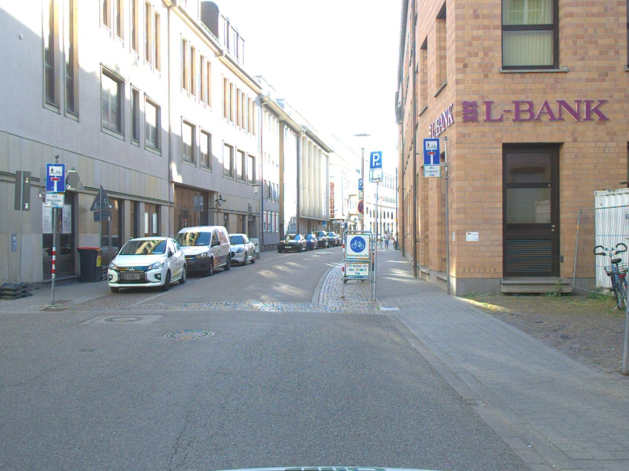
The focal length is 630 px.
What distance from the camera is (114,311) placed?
498 inches

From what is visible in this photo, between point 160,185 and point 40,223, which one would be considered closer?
point 40,223

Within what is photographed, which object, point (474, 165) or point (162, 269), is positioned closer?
point (474, 165)

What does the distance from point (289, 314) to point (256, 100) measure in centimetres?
3871

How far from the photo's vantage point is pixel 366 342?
9.10m

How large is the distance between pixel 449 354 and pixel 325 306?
556 centimetres

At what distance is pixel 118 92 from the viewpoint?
24.1m

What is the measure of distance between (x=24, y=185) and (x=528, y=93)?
12629 millimetres

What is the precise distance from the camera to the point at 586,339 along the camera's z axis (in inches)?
355

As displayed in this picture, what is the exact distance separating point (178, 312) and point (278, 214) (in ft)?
147

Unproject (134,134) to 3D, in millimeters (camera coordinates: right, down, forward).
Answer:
(-7429, -3985, 26005)

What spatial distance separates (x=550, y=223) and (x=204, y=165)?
2382 cm

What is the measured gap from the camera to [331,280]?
20371mm

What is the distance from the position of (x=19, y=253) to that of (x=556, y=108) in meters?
14.0

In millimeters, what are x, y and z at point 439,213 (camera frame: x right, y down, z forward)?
(3551, -600, 18164)

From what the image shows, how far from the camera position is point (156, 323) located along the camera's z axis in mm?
10877

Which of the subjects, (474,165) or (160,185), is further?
(160,185)

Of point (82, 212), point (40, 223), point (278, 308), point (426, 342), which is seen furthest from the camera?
point (82, 212)

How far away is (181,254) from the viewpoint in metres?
19.9

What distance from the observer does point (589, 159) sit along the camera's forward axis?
50.8 feet

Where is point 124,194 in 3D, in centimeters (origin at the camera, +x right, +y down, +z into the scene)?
(-732, -150, 2423)

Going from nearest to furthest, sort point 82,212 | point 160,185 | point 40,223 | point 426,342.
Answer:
1. point 426,342
2. point 40,223
3. point 82,212
4. point 160,185

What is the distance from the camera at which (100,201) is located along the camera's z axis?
20996 millimetres
